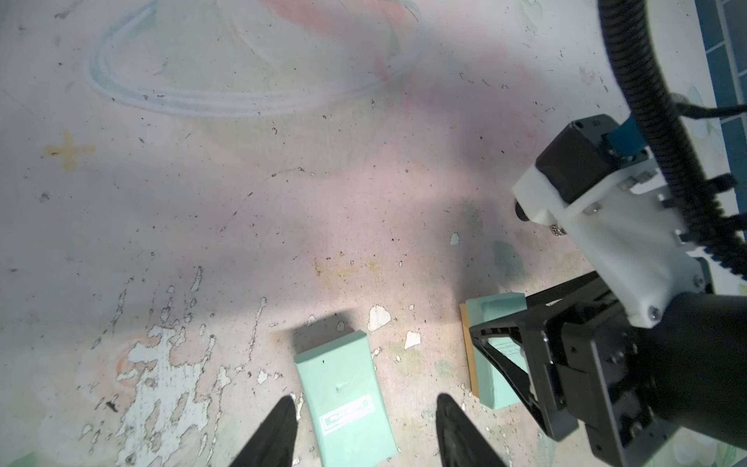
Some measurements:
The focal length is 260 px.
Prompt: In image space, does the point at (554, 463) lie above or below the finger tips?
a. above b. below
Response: b. below

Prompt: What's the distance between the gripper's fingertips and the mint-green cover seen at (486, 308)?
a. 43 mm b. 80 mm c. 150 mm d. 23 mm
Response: c. 150 mm

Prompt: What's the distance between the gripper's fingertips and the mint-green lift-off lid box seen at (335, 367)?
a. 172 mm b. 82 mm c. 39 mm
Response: b. 82 mm

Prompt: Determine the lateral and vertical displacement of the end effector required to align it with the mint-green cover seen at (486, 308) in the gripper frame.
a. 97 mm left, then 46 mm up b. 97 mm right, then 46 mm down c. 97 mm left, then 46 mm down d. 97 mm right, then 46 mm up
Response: b. 97 mm right, then 46 mm down

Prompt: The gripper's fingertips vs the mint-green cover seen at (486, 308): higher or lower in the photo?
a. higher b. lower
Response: b. lower

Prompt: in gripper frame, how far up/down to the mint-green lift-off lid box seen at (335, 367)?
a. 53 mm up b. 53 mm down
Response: b. 53 mm down

